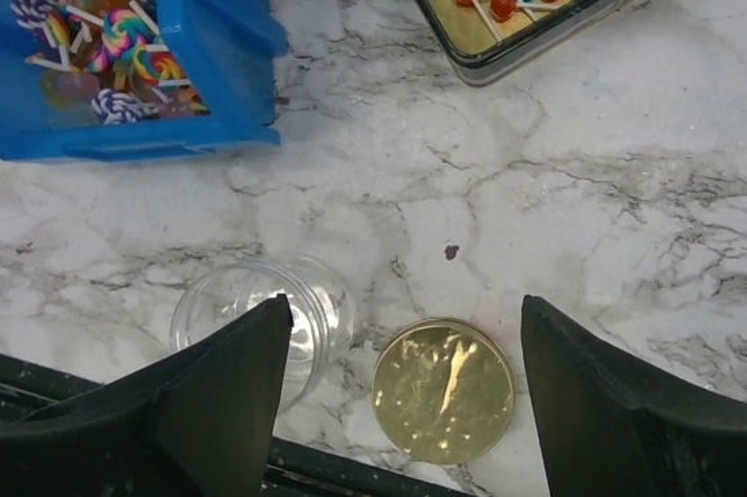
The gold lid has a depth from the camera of 305 millimetres.
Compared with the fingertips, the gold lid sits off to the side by 18 millimetres to the right.
